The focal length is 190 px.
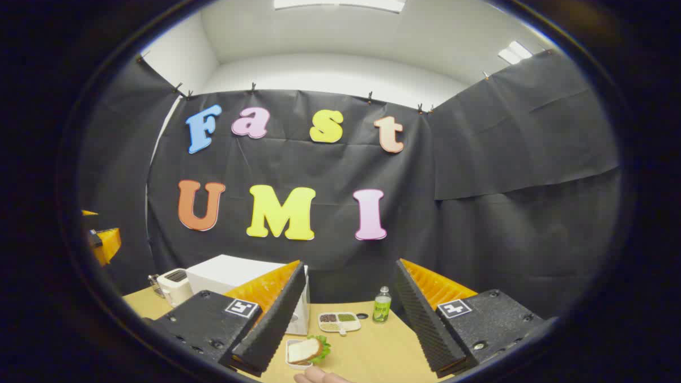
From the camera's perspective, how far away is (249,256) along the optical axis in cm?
81.8

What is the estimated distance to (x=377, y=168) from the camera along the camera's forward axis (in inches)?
39.51

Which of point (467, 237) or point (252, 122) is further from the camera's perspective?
point (252, 122)

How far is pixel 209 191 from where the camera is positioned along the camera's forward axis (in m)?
0.819

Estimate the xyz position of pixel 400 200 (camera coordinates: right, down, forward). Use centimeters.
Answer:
(34.0, 6.0, 97.8)

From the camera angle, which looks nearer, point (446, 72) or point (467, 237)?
point (467, 237)

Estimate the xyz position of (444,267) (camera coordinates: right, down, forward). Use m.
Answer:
(0.560, 0.472, 0.781)

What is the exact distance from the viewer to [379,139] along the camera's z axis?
1025 millimetres

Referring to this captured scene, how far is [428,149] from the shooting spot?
1.038 metres

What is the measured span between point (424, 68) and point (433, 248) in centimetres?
241.9

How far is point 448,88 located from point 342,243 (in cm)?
242.0

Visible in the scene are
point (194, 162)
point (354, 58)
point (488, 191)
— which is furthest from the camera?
point (354, 58)

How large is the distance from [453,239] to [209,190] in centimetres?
135.4

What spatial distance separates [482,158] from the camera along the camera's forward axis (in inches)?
26.28

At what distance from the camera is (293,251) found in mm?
852

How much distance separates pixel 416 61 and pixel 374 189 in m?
2.104

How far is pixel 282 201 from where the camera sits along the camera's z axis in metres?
0.897

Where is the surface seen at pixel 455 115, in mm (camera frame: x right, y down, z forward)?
(703, -529, 856)

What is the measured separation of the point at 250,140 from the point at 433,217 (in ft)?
3.833

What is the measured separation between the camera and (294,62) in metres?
1.385

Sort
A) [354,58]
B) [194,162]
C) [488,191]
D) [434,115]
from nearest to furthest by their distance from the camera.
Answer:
[488,191] → [194,162] → [434,115] → [354,58]

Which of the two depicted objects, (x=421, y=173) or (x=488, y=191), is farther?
(x=421, y=173)

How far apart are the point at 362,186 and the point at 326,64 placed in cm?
153.9
